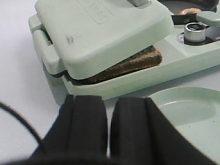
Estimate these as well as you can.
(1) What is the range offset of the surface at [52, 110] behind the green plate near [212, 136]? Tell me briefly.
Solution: Roughly 70 mm farther from the camera.
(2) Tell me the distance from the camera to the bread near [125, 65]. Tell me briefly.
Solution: Close to 444 mm.
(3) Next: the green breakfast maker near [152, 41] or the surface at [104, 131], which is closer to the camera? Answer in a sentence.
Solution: The surface at [104, 131] is closest.
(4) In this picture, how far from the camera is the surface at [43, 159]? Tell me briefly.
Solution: Close to 80 mm.
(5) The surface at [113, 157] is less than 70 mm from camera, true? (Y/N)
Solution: N.
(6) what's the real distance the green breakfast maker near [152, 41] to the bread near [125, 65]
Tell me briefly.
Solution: Estimated: 50 mm.
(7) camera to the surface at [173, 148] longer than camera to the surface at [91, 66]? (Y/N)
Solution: N.
